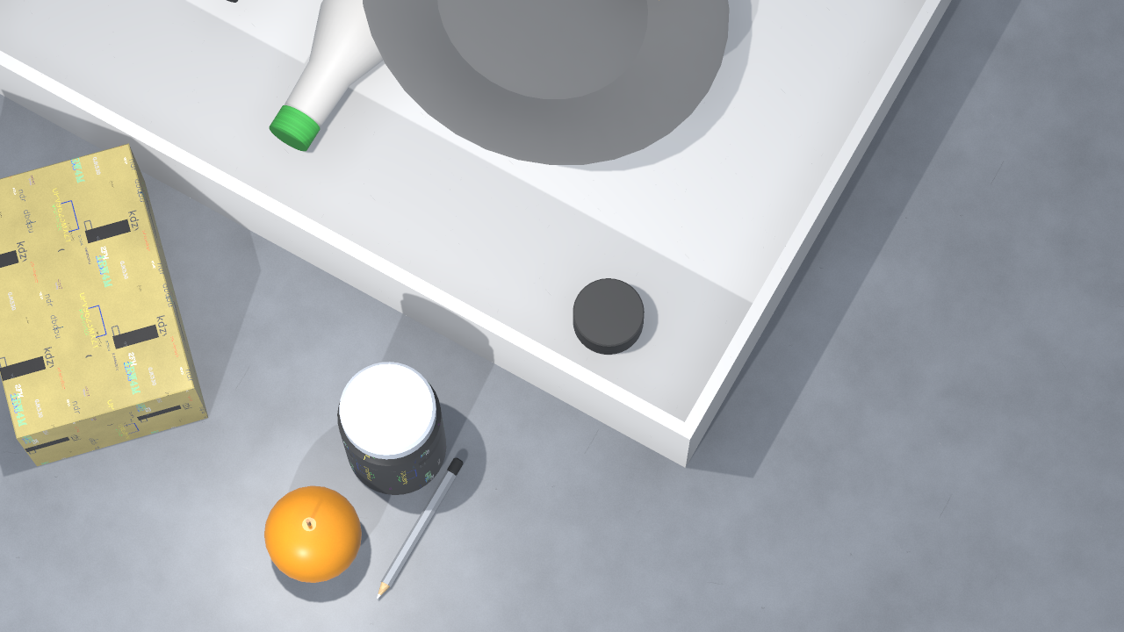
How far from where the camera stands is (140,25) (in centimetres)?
200.2

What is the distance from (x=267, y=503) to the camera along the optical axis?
1907 mm

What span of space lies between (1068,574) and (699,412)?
271mm

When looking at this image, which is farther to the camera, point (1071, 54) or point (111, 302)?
point (1071, 54)

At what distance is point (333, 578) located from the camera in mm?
1892

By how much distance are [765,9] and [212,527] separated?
52.3cm

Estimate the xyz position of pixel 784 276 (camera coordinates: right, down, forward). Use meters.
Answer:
(0.146, -0.026, 1.885)

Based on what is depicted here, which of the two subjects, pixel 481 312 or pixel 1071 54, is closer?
pixel 481 312

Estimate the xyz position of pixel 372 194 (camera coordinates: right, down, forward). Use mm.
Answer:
(-129, -83, 1966)

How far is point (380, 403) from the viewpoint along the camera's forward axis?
5.960ft

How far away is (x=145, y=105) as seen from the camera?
1985 millimetres

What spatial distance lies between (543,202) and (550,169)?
24mm

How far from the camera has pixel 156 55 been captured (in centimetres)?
199.6

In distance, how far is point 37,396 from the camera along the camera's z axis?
1849mm

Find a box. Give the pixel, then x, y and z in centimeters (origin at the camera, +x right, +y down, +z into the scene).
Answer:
(89, 311), at (-30.6, -0.3, 186.5)

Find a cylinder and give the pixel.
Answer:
(608, 316)

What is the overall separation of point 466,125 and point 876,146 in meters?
0.290

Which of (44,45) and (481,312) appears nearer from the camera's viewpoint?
(481,312)

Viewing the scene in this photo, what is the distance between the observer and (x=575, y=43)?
6.405 feet
